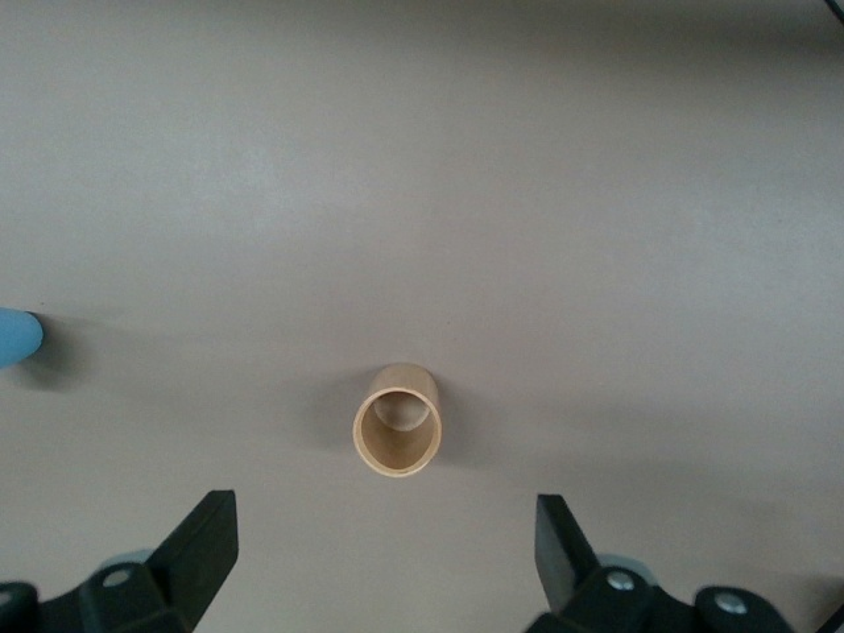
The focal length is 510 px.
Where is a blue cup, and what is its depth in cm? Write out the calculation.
Pixel: (17, 335)
Edges: (21, 311), (21, 360)
Span in the image = 360 - 311 = 49 px
True span ≈ 5.5 cm
Depth = focal length · true span / span in the image = 510 · 5.5 / 49 = 57.2 cm
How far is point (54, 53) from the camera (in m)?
0.554
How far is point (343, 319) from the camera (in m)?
0.575
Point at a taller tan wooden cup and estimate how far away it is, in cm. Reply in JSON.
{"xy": [394, 423], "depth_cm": 57.4}
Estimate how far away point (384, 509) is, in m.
0.598
